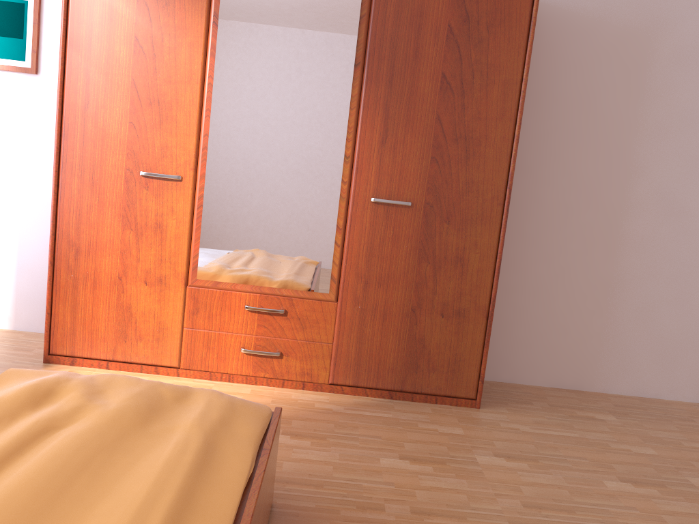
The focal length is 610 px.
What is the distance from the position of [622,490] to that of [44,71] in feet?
10.5

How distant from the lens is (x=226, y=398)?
1.68 metres

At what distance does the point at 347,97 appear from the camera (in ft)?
8.62

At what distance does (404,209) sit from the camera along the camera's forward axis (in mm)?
2694

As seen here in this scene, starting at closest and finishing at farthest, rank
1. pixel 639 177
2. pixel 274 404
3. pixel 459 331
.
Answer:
pixel 274 404
pixel 459 331
pixel 639 177

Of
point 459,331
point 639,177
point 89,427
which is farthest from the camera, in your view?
point 639,177

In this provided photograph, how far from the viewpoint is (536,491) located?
205 cm

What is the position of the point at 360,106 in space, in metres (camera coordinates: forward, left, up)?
(2.65, -0.05, 0.68)

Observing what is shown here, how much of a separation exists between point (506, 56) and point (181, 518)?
2.26 metres

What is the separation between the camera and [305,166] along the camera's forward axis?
2.66 metres

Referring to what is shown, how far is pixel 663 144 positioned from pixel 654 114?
163 mm

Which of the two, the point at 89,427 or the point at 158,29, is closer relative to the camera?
the point at 89,427

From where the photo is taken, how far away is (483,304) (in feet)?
9.02

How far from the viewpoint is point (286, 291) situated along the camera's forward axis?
273 cm

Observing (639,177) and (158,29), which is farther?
(639,177)

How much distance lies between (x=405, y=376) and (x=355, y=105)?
4.07 ft

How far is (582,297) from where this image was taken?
3223 millimetres

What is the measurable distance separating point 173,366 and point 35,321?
968 millimetres

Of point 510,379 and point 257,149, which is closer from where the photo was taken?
point 257,149

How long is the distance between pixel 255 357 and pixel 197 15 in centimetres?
152

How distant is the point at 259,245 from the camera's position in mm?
2701

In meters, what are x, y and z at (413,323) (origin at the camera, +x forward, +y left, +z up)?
(2.76, -0.29, -0.28)

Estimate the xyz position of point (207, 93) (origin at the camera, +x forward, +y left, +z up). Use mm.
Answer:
(2622, 616, 732)
